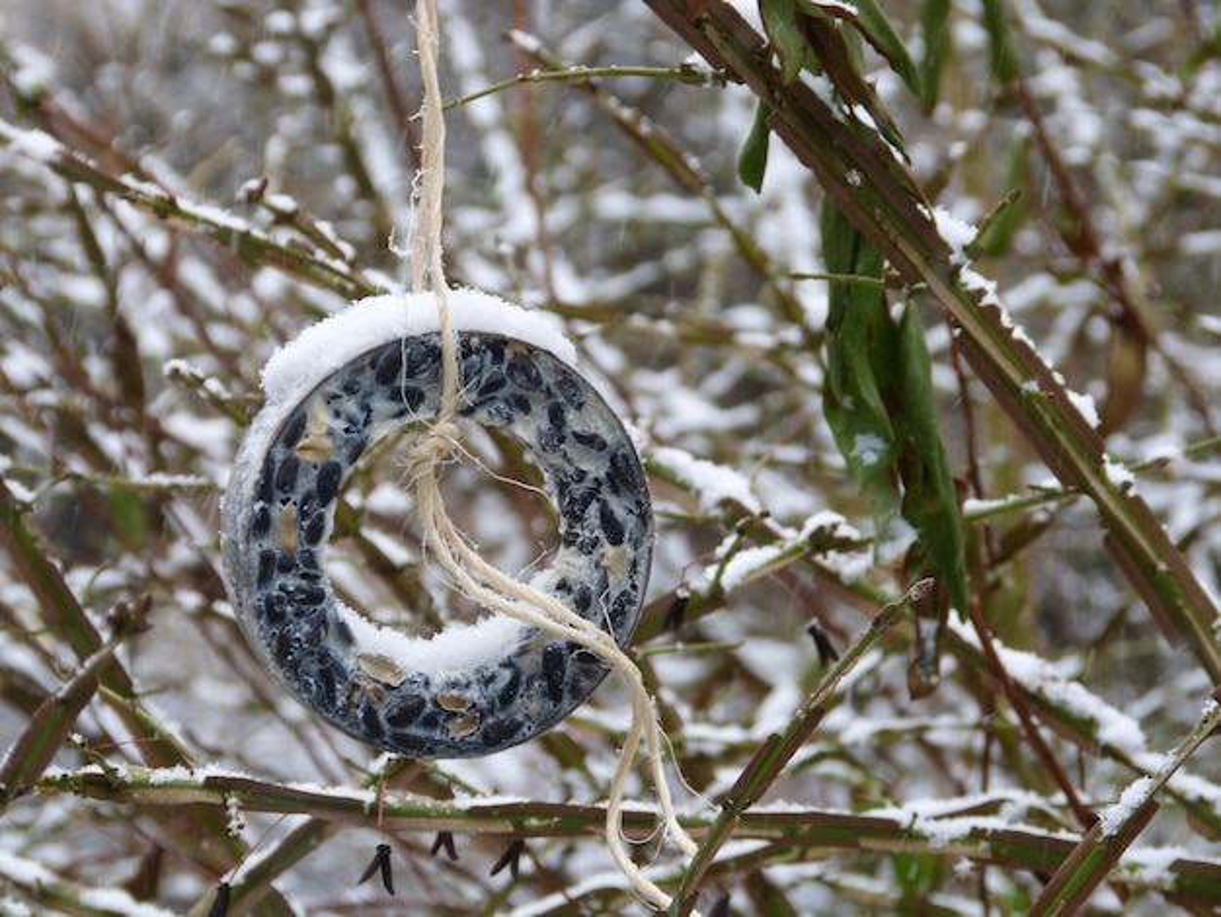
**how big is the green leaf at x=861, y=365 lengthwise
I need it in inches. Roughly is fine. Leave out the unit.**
3

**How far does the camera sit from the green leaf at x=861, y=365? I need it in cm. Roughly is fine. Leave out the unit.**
53

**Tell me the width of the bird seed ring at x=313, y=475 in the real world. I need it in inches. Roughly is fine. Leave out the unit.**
4

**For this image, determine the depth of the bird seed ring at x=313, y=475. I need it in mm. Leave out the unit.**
459

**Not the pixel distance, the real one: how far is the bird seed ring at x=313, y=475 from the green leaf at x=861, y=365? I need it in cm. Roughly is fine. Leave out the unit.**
15

